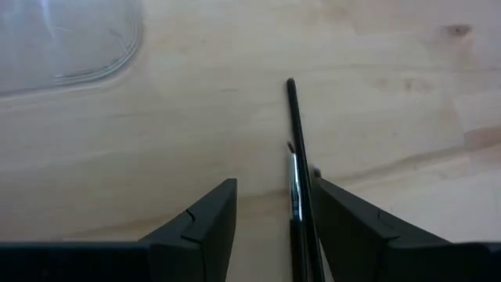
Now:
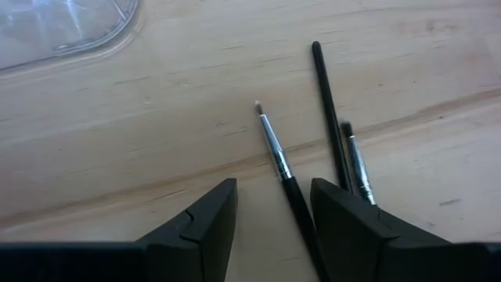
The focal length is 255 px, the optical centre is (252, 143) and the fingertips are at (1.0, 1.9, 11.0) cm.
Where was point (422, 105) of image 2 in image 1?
[394, 156]
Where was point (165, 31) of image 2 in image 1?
[164, 68]
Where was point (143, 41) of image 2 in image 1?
[142, 75]
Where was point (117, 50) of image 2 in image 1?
[116, 83]
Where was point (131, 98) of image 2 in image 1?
[126, 131]
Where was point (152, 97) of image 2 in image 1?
[147, 132]
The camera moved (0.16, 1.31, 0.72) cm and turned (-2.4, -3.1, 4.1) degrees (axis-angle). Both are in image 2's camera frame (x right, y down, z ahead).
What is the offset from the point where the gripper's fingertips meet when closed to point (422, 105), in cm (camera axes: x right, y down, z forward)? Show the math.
Match in image 1: (394, 156)
Lens distortion: small
With the camera's turn undone = (394, 156) rotated by (2.4, 3.1, -4.1) degrees = (413, 135)
Shift in y = 135 - 105 = 30 px
Pixels from centre = 135 - 143 = -8 px
Depth = (focal length · move down - pixels from centre · move ahead) / shift = (255 · 1.31 - (-8) · 0.72) / 30 = (334.05 - (-5.76)) / 30 = 339.81 / 30 = 11.3 cm
Right of the camera = (x - centre x) · depth / focal length = (422 - 252) · 11.3 / 255 = 7.5 cm
Down from the camera = (y - centre y) · depth / focal length = (105 - 143) · 11.3 / 255 = -1.7 cm
From the fingertips = (right, down, depth) - fingertips = (7.5, -1.7, 11.3) - (1.0, 1.9, 11.0) = (6.5, -3.6, 0.3) cm
Is that point where the fingertips would close? no
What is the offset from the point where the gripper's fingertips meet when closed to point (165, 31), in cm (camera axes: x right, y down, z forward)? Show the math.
Match in image 1: (164, 68)
Lens distortion: small
With the camera's turn undone = (164, 68) rotated by (2.4, 3.1, -4.1) degrees = (173, 64)
Shift in y = 64 - 31 = 33 px
Pixels from centre = 64 - 143 = -79 px
Depth = (focal length · move down - pixels from centre · move ahead) / shift = (255 · 1.31 - (-79) · 0.72) / 33 = (334.05 - (-56.88)) / 33 = 390.93 / 33 = 11.8 cm
Right of the camera = (x - centre x) · depth / focal length = (165 - 252) · 11.8 / 255 = -4.0 cm
Down from the camera = (y - centre y) · depth / focal length = (31 - 143) · 11.8 / 255 = -5.2 cm
From the fingertips = (right, down, depth) - fingertips = (-4.0, -5.2, 11.8) - (1.0, 1.9, 11.0) = (-5.0, -7.1, 0.8) cm
Is that point where the fingertips would close? no
